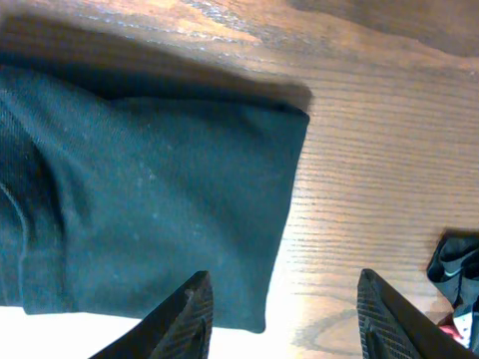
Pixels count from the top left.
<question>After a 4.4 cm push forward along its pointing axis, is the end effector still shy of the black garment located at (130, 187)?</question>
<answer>yes</answer>
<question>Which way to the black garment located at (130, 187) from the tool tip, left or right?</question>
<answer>left</answer>
